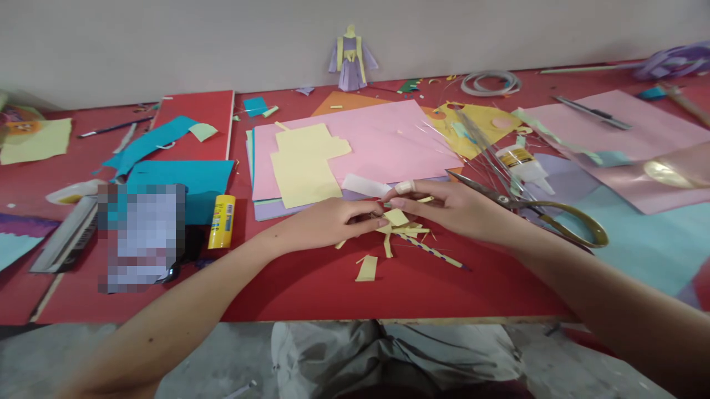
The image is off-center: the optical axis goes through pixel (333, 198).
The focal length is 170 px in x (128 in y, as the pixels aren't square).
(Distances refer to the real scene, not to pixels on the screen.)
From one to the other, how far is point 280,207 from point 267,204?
0.023m

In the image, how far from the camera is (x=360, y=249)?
223 mm

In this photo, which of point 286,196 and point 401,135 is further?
point 401,135

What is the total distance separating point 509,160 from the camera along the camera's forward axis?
255 millimetres

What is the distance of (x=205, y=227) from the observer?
10.11 inches

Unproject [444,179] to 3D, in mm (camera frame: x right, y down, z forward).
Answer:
(167, -37, 262)

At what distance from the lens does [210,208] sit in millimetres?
266

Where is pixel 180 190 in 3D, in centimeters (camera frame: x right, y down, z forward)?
(-21.6, -1.4, 24.7)

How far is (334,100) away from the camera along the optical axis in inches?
14.08

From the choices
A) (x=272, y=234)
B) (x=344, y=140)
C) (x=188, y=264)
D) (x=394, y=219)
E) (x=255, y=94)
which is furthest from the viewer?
(x=255, y=94)

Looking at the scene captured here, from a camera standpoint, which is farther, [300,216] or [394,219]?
[394,219]

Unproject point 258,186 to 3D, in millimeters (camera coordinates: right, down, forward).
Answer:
(-120, -23, 277)

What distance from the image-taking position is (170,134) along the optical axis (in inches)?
12.81

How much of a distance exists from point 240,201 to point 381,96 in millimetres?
385

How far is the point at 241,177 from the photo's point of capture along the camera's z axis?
296mm

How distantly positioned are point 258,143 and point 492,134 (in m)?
0.406

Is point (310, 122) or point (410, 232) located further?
point (310, 122)

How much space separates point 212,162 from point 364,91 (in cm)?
35.6

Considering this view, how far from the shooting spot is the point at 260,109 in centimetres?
36.3

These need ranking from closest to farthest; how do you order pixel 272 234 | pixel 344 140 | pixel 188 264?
1. pixel 272 234
2. pixel 188 264
3. pixel 344 140

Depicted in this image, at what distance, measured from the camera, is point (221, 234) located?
0.762ft

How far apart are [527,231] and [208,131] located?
49.0 centimetres

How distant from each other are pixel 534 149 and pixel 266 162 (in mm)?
434
